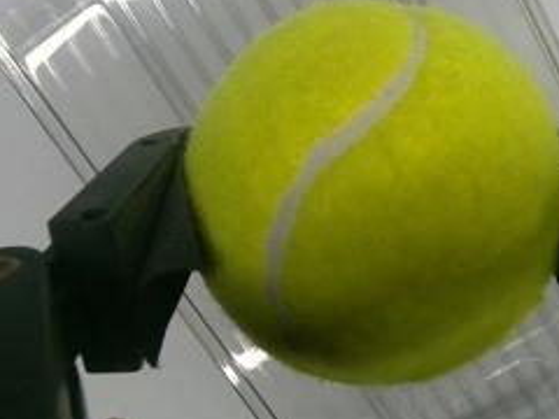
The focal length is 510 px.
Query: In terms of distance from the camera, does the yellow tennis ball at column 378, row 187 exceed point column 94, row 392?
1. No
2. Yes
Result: 1. No
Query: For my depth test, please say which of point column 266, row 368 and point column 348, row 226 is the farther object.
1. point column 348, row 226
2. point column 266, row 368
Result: 2. point column 266, row 368
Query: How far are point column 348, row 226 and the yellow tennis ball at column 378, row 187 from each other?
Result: 0.6cm
